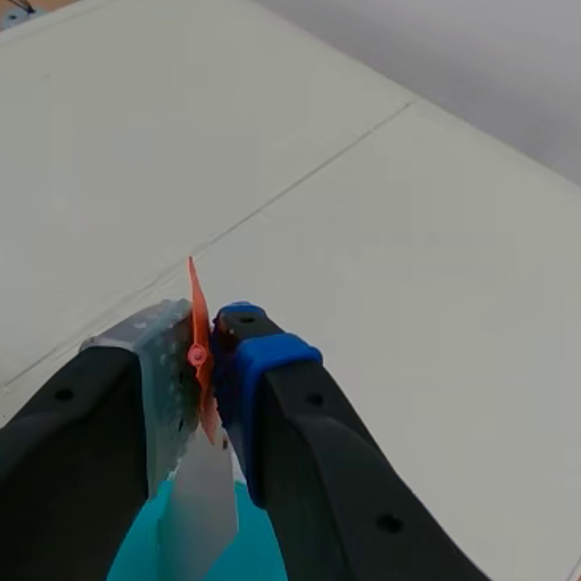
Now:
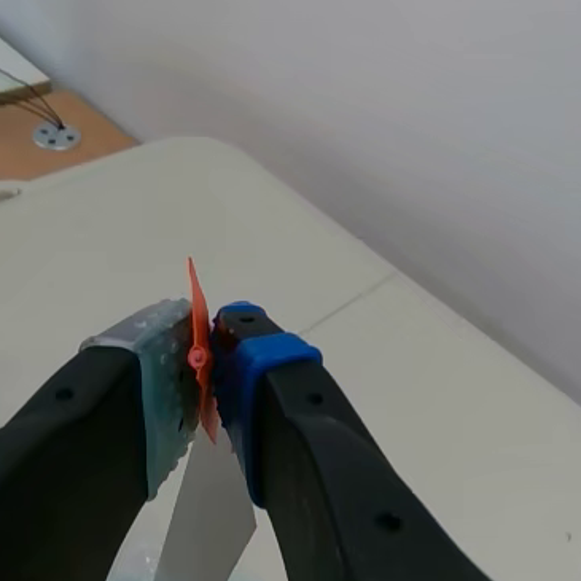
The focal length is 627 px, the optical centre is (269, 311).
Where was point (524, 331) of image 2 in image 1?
[565, 165]
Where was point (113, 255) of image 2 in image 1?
[88, 106]
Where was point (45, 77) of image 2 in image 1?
out of view
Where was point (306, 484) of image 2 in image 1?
on the gripper
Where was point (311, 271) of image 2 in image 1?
[317, 105]
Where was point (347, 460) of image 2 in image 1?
on the gripper
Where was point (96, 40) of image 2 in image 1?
out of view
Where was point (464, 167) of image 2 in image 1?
out of view
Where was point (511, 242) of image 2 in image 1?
[546, 59]
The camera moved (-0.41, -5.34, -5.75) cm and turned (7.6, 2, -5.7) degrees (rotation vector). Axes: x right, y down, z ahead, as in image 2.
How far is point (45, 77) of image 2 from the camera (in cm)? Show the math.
Same point in image 1: out of view, so can't triangulate
Depth ~ 106.5 cm
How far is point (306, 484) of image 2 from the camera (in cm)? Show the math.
Same point in image 1: it moves with the camera, so can't triangulate
Depth ~ 7.8 cm
